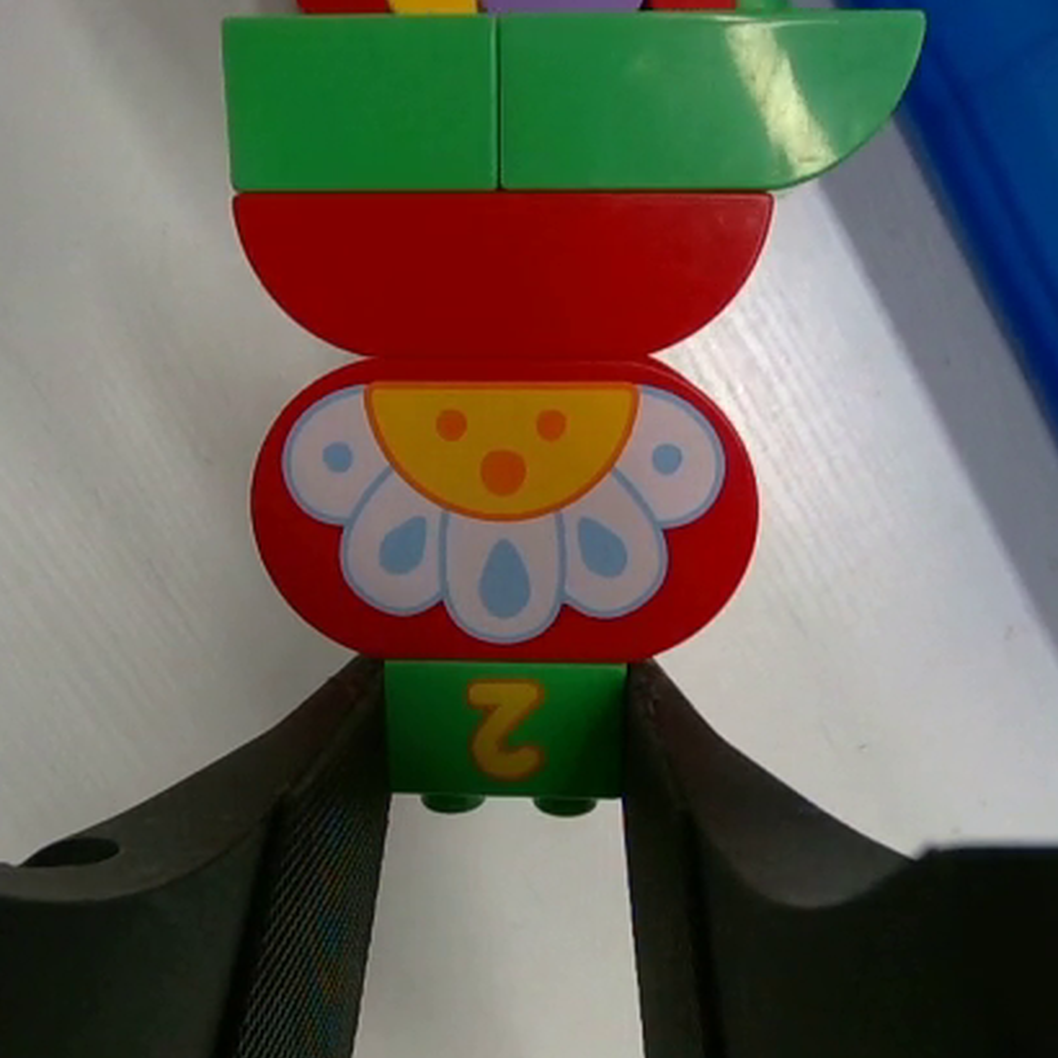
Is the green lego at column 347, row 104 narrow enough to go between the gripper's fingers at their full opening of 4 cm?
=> Yes.
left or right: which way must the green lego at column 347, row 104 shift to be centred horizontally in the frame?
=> right
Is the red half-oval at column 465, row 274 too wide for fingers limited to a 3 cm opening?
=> No.
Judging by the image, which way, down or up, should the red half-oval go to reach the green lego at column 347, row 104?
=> up
